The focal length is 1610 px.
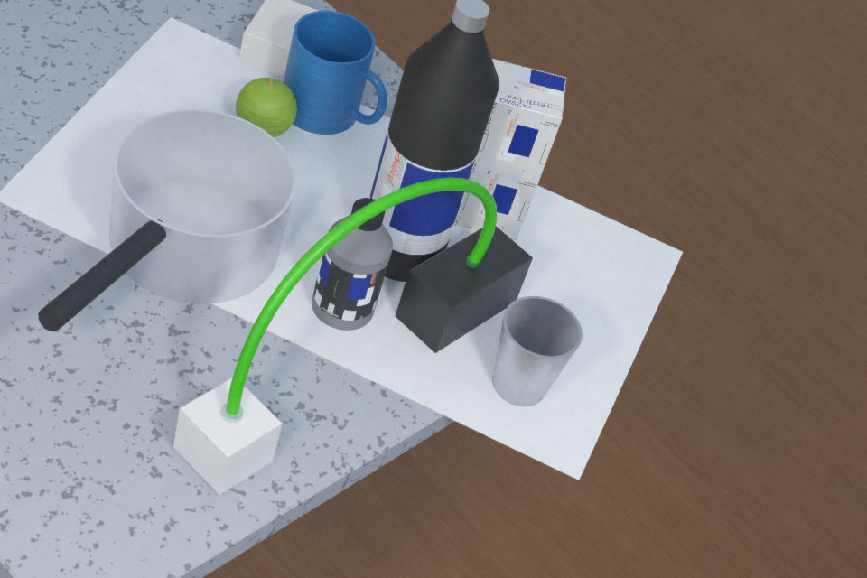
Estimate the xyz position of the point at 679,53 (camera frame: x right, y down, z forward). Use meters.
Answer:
(0.507, -0.485, 3.320)

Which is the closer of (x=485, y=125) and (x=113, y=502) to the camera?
(x=113, y=502)

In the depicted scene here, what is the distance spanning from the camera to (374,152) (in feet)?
5.627

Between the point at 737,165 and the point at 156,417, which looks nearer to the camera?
the point at 156,417

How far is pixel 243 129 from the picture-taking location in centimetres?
156.8

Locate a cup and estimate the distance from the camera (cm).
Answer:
(537, 335), 152.9 cm

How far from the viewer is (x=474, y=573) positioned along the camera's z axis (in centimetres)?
235.4

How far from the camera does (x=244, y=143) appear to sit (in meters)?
1.579

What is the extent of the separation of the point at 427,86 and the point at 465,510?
112.4cm

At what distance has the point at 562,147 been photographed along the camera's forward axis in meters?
3.039

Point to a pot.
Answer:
(191, 194)

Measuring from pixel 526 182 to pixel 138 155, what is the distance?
0.383 metres

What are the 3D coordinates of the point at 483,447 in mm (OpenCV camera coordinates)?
(78, 248, 2515)

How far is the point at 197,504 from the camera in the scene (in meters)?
1.371

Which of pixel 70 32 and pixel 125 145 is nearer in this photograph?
pixel 125 145

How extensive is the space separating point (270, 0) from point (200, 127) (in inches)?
10.61

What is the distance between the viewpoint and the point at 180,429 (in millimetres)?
1379

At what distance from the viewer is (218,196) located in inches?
63.57

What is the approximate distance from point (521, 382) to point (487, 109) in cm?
25.3
